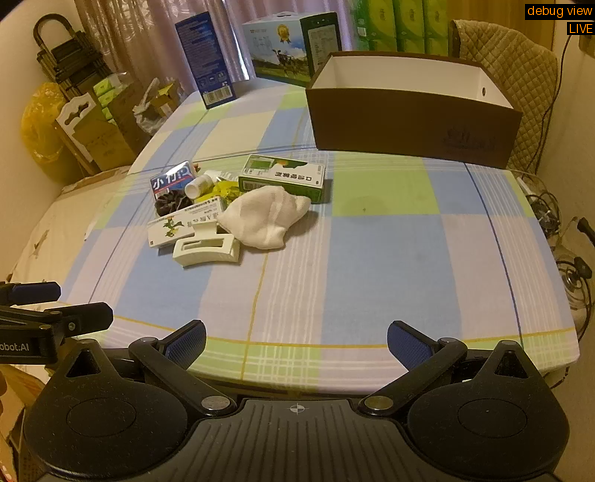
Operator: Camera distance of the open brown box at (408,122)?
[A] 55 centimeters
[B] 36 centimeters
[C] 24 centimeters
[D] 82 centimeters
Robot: B
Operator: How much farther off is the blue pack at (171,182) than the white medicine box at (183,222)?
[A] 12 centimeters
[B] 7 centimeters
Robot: B
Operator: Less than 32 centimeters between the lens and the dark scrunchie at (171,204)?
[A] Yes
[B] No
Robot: B
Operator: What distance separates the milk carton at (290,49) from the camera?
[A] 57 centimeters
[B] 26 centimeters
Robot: A
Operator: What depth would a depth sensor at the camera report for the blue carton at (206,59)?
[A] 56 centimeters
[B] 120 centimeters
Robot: A
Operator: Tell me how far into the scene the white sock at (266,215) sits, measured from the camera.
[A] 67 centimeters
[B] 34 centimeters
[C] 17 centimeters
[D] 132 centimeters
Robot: B
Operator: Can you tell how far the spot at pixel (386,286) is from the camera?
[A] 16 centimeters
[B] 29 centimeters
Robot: B
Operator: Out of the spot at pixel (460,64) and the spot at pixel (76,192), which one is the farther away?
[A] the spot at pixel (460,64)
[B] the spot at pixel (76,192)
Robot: B
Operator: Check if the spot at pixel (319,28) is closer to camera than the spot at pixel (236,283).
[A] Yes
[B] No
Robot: B
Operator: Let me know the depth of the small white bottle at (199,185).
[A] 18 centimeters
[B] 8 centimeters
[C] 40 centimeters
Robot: C
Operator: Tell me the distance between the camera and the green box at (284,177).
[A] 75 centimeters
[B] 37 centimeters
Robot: B
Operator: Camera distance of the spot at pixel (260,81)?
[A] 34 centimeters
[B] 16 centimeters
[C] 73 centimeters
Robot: C
